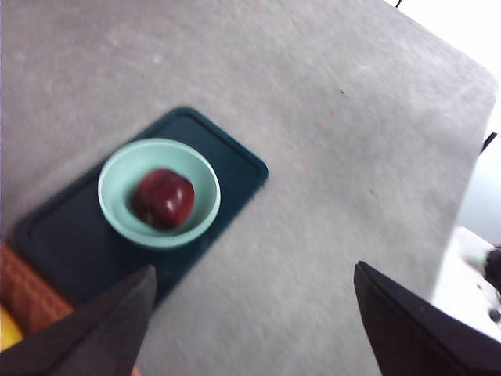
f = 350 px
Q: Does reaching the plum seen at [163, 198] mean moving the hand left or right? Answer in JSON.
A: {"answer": "left"}
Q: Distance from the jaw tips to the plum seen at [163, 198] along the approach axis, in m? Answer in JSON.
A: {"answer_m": 0.240}
